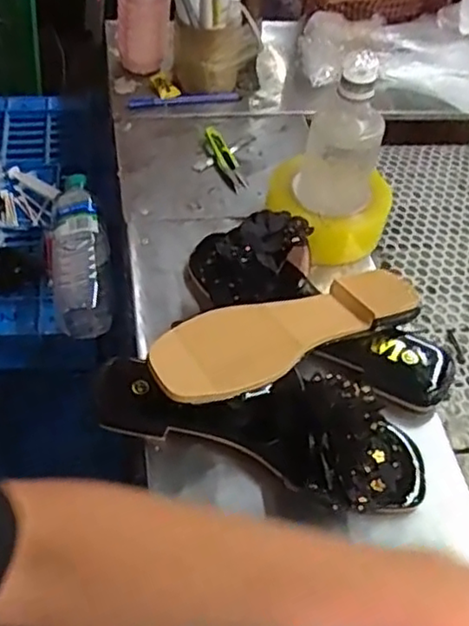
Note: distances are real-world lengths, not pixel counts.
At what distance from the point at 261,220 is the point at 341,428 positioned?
0.218m

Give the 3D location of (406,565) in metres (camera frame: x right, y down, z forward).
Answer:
(0.087, 0.129, 0.348)

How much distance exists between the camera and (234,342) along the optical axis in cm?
52.8

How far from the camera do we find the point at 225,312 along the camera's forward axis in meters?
0.550

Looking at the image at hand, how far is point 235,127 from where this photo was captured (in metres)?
0.815

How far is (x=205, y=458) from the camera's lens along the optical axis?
1.704 feet

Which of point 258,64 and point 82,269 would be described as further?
point 258,64

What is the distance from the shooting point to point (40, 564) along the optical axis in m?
0.323

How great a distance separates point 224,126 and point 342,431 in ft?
1.570

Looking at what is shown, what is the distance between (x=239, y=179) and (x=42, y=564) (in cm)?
52.0

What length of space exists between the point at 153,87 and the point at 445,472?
584 mm

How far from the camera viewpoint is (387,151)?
88.4cm

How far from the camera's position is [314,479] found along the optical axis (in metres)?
0.465

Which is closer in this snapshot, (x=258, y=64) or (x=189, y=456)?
(x=189, y=456)

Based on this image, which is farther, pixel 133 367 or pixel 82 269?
pixel 82 269

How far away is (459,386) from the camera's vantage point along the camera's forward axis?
0.626 metres

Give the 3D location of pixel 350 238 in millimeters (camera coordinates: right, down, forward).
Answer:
(112, -73, 645)

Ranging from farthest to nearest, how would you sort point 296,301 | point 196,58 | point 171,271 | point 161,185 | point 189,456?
1. point 196,58
2. point 161,185
3. point 171,271
4. point 296,301
5. point 189,456

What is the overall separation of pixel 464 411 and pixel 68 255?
1.389 feet

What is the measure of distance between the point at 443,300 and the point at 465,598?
40.6 centimetres

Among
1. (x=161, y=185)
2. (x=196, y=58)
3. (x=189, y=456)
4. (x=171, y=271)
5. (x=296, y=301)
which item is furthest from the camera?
(x=196, y=58)

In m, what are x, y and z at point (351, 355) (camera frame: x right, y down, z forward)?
(0.099, 0.036, 0.570)

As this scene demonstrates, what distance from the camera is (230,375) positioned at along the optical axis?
0.497m
